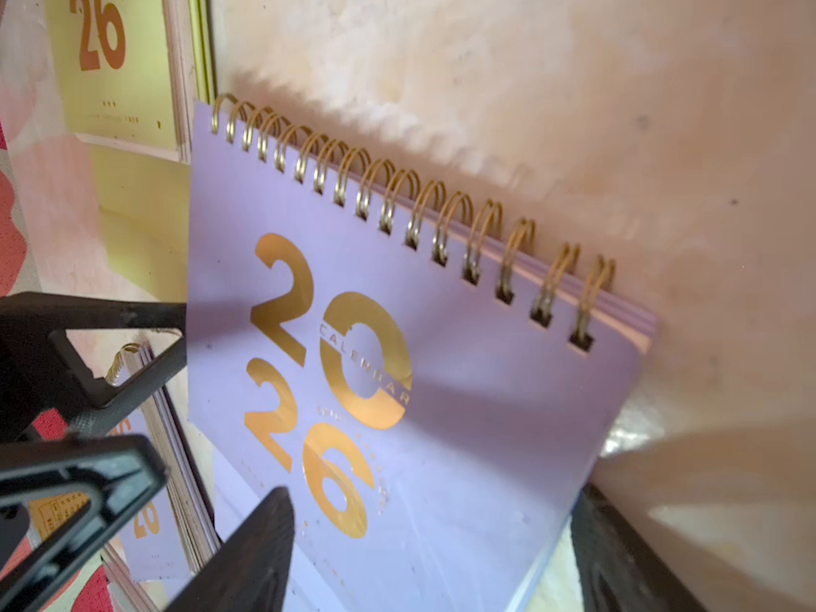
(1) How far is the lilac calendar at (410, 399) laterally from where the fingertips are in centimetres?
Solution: It comes to 0.5 cm to the left.
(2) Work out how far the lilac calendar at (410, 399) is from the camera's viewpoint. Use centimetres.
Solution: 10.8 cm or so.
